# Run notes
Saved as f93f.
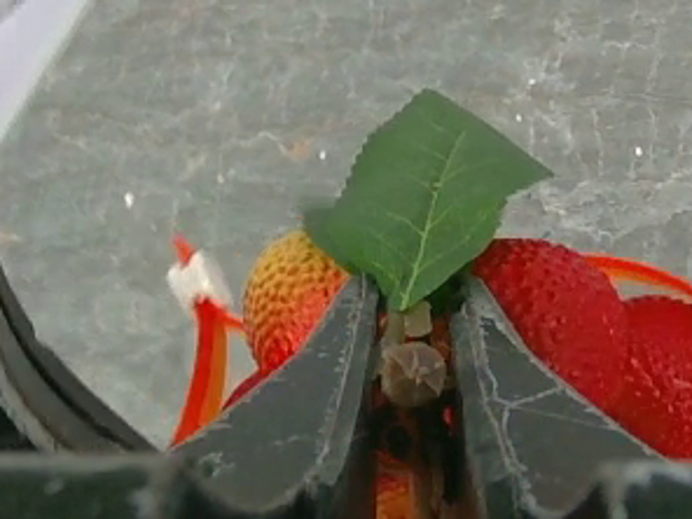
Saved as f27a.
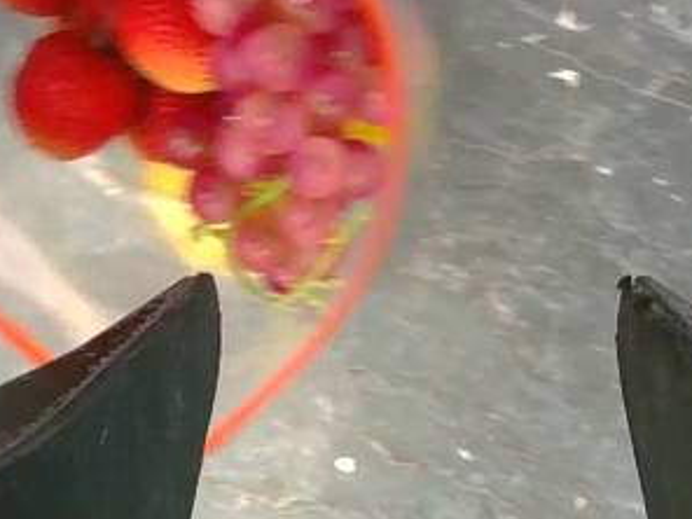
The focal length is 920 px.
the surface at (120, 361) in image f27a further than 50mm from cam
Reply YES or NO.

YES

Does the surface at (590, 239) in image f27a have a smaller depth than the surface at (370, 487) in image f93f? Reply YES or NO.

NO

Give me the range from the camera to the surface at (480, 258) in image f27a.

411mm

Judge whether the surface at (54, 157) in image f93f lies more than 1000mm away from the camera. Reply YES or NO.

NO

